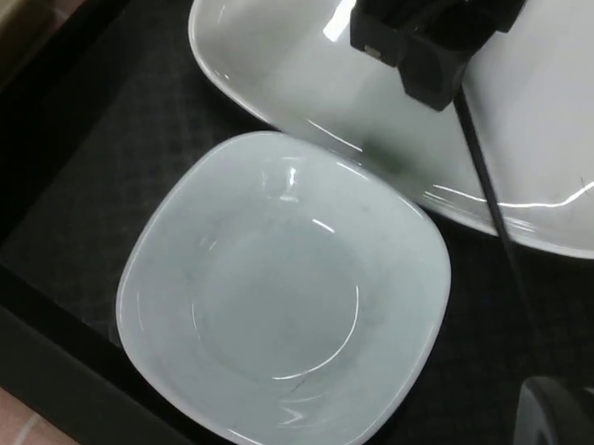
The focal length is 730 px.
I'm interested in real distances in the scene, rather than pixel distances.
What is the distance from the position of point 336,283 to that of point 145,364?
0.09 meters

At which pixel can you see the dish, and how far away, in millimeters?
(281, 301), 324 millimeters

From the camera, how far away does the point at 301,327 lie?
1.057ft

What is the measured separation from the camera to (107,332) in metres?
0.32

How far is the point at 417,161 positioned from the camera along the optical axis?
1.140 feet

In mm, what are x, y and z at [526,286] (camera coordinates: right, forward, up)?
(107, 340, -30)

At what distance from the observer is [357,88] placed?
13.97 inches

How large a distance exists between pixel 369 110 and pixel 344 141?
0.068 feet

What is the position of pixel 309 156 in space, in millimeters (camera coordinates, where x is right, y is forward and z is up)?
(6, 319, 29)

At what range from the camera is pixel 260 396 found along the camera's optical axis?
0.31 m

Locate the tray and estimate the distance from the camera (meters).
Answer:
[48,212], 0.333 meters

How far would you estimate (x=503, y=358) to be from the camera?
0.33 meters

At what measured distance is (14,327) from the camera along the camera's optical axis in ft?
0.97

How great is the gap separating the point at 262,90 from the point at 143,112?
5.7 cm

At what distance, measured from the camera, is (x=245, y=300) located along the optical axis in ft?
1.06

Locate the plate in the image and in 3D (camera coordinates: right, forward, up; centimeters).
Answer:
(589, 131), at (14.2, 35.7, 4.4)

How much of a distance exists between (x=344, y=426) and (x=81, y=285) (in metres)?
0.13
